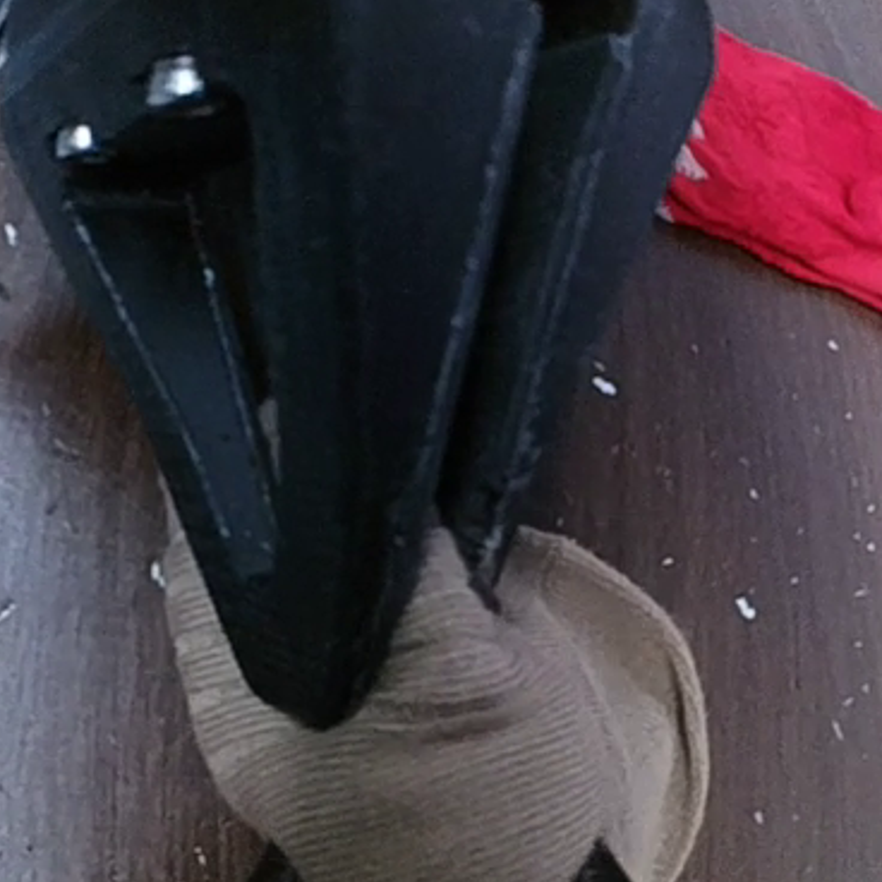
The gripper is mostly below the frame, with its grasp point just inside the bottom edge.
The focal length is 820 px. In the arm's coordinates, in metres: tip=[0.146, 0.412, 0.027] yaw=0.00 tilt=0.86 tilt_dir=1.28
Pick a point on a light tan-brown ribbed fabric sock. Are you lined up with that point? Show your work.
Light tan-brown ribbed fabric sock: at (533, 729)
Going straight down, the gripper lands at: (435, 866)
Gap right in the picture ≈ 0.003 m
Gap up in the picture ≈ 0.017 m
Picture right, in the arm's axes = (cos(yaw), sin(yaw)) = (cos(0.00), sin(0.00)) = (1.000, 0.000)
Picture up, in the arm's axes = (-sin(yaw), cos(yaw)) = (0.000, 1.000)
Move = gap right * picture right + gap up * picture up = 0.003 * (1.000, 0.000) + 0.017 * (0.000, 1.000) = (0.003, 0.017) m
Target = tip + move = (0.146, 0.412) + (0.003, 0.017) = (0.149, 0.429) m
Distance to move = sqrt(0.003^2 + 0.017^2) = 0.017 m
Lined up (within 0.02 m)? 0.017 < 0.02, so yes
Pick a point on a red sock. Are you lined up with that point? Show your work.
Red sock: at (799, 171)
Going straight down, the gripper lands at: (435, 866)
Gap right in the picture ≈ 0.103 m
Gap up in the picture ≈ 0.146 m
Picture right, in the arm's axes = (cos(yaw), sin(yaw)) = (cos(0.00), sin(0.00)) = (1.000, 0.000)
Picture up, in the arm's axes = (-sin(yaw), cos(yaw)) = (0.000, 1.000)
Move = gap right * picture right + gap up * picture up = 0.103 * (1.000, 0.000) + 0.146 * (0.000, 1.000) = (0.103, 0.146) m
Target = tip + move = (0.146, 0.412) + (0.103, 0.146) = (0.249, 0.558) m
Distance to move = sqrt(0.103^2 + 0.146^2) = 0.179 m
Lined up (within 0.02 m)? 0.179 >= 0.02, so no
